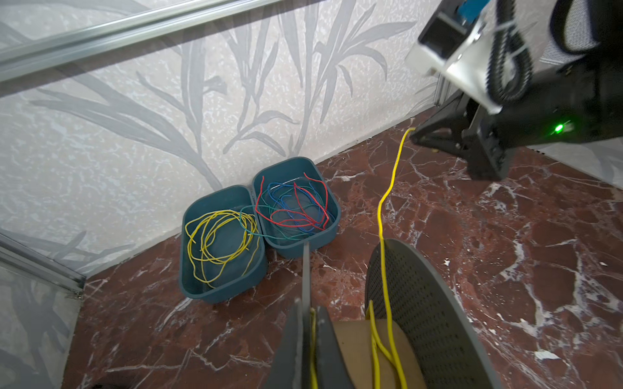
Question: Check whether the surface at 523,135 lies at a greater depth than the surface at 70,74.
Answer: no

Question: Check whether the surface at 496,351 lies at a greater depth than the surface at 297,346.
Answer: yes

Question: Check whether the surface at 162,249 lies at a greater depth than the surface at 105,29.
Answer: yes

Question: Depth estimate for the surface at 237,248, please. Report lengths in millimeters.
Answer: approximately 503mm

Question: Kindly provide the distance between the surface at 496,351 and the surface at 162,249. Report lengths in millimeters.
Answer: approximately 683mm

